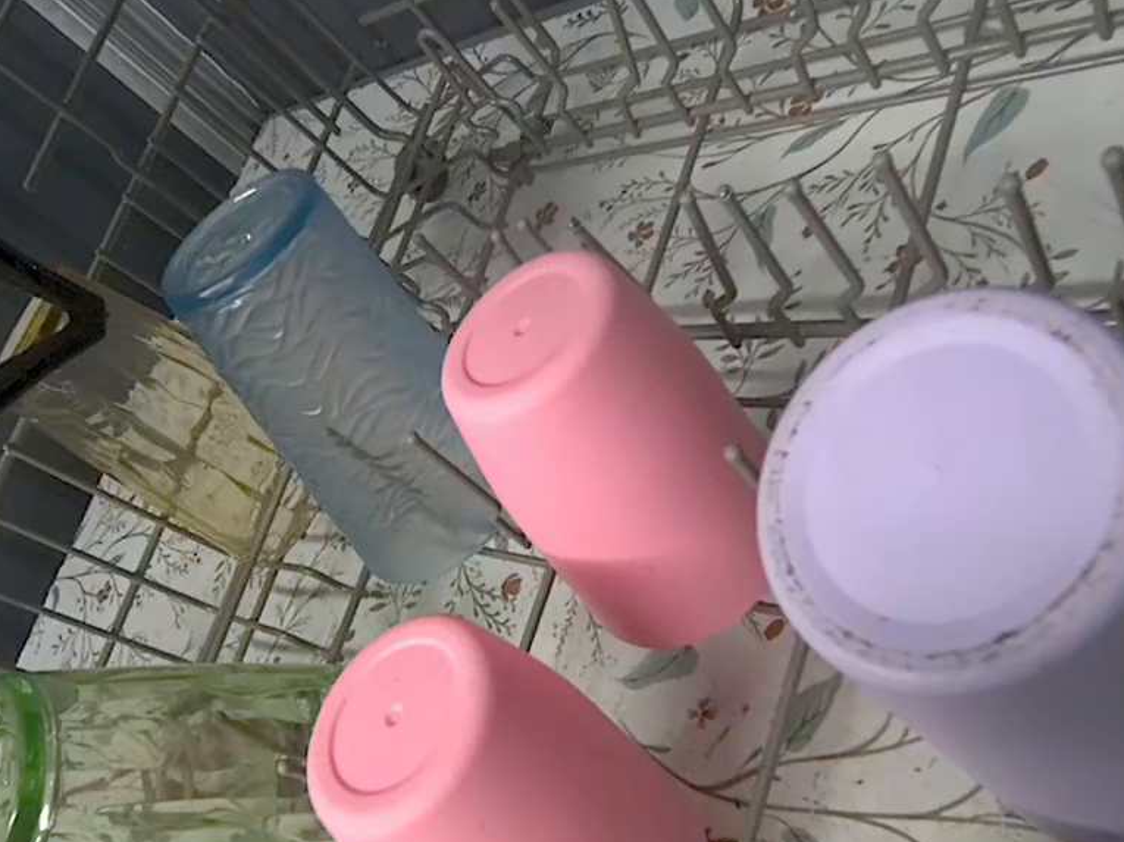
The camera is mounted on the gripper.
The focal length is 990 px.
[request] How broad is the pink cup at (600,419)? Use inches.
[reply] Probably around 2.7 in.
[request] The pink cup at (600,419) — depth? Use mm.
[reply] Looks like 256 mm.
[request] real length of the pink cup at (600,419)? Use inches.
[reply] around 4.6 in
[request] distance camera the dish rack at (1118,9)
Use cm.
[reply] Roughly 35.3 cm from the viewpoint.
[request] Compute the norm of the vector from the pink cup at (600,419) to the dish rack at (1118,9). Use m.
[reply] roughly 0.262 m
